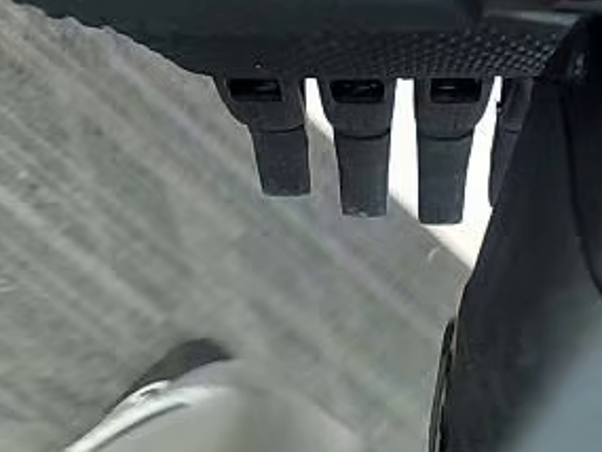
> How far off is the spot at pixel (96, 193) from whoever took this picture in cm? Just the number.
63.2
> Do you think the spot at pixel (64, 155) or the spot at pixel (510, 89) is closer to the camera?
spot at pixel (510, 89)
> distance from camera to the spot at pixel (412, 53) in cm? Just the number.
8.9
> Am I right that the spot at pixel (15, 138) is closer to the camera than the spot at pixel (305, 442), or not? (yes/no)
No
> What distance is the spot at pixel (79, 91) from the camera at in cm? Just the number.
64.3
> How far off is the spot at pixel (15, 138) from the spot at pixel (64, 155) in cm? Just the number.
4.1
